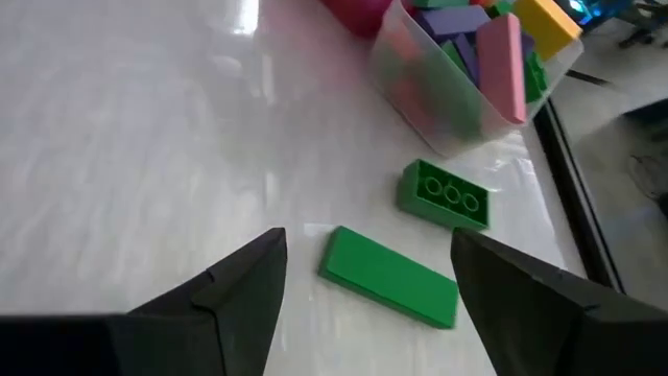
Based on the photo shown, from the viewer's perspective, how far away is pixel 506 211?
0.946ft

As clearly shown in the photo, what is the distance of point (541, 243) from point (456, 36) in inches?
7.33

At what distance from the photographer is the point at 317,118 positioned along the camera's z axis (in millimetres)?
248

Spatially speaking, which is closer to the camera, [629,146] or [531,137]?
[531,137]

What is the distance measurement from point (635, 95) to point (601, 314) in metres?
3.556

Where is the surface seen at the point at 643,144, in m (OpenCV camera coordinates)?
(2.189, -0.311, 2.375)

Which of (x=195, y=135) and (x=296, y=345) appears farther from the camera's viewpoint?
(x=195, y=135)

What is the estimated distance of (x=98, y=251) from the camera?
16.5 cm

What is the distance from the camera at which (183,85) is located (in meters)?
0.217

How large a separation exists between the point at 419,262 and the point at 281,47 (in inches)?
7.48

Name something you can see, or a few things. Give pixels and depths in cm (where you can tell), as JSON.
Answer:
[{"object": "clear tray", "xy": [419, 77]}, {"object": "table", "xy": [209, 188], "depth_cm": 19.8}]

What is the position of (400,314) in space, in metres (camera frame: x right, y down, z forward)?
(0.042, 0.079, 0.214)

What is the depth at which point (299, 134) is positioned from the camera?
0.776 feet

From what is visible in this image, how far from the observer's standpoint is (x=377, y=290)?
0.200 metres

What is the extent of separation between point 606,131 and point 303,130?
277.4 cm

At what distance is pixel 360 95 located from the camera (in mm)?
274

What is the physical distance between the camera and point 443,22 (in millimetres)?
246
